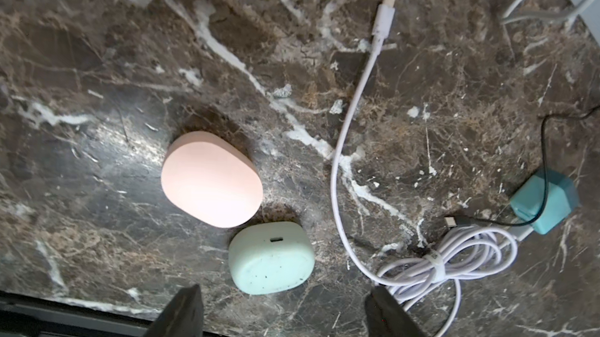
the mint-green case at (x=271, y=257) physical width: 6 cm.
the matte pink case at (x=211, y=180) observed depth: 15 cm.
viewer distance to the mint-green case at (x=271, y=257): 18 cm.
